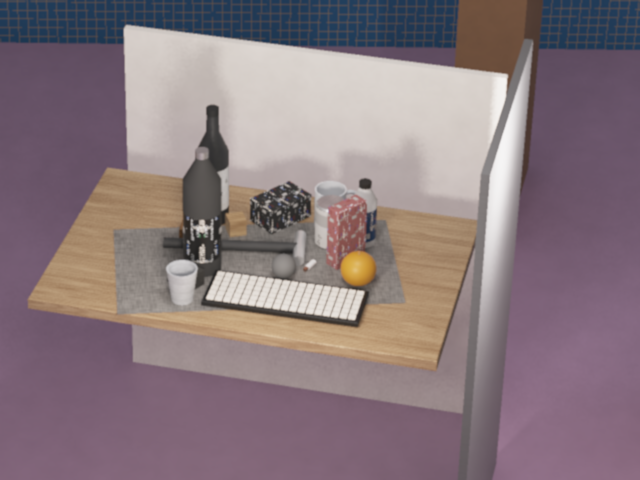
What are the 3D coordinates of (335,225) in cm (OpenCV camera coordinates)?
(3.5, -3.3, 497.8)

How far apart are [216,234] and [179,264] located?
0.115m

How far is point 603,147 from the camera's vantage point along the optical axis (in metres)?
6.987

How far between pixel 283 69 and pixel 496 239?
86.1 cm

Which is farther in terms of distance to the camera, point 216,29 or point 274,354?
point 216,29

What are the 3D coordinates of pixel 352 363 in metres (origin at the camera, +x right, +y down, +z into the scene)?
(0.086, 0.327, 5.796)

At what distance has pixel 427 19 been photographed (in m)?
7.466

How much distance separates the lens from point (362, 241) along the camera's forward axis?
5.055 meters

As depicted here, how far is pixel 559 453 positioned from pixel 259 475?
0.782 metres

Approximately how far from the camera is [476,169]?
17.694ft

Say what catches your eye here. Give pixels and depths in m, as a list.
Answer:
- box (280, 207): 5.138 m
- cube (236, 224): 5.127 m

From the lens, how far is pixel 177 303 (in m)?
4.903

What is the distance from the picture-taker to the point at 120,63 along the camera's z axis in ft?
24.201

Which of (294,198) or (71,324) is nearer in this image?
(294,198)

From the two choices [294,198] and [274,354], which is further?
[274,354]

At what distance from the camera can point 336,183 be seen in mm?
5171

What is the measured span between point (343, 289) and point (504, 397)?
1071mm

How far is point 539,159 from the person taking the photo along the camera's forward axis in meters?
6.914
